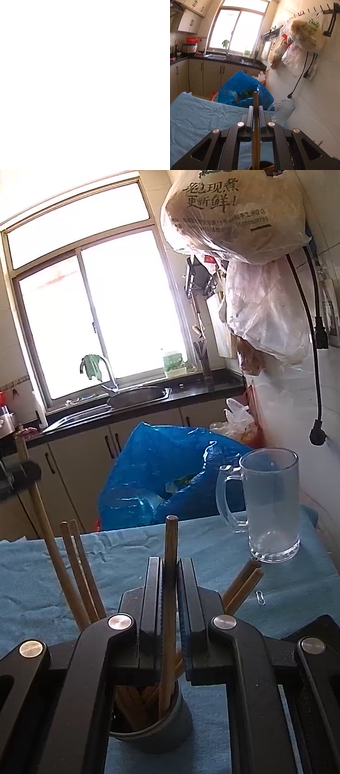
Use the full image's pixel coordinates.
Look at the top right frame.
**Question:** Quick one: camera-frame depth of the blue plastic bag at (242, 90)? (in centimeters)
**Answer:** 72.5 cm

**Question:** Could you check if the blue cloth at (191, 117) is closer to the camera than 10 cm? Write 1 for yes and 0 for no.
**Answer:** 0

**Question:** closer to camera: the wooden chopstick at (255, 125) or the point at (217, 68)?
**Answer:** the wooden chopstick at (255, 125)

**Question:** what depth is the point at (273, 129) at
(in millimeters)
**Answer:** 75 mm

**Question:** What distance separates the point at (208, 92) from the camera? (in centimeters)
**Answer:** 138.3 cm

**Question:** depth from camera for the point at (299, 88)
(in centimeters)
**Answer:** 52.8 cm

